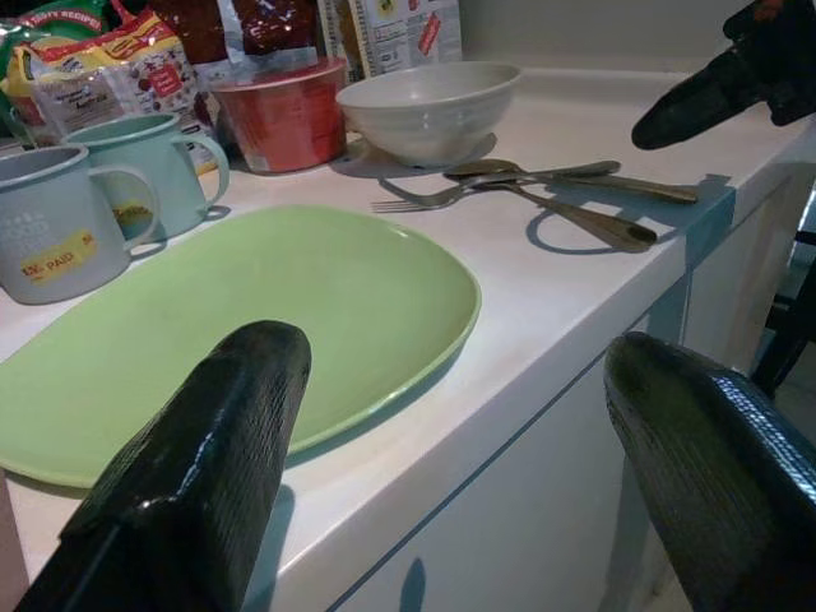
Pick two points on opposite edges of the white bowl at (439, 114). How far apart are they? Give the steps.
Real span ~ 12.2 cm
Opposite edges: (357, 128), (509, 103)
Apparent span = sqrt((509 - 357)**2 + (128 - 103)**2) = 154 px
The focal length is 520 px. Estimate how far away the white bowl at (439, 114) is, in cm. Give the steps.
Distance = focal length * real span / apparent span = 520 * 12.2 / 154 = 41.2 cm
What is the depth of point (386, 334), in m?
0.252
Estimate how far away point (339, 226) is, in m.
0.341
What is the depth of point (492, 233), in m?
0.331
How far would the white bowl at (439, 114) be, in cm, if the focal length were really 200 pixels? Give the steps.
Distance = focal length * real span / apparent span = 200 * 12.2 / 154 = 15.8 cm
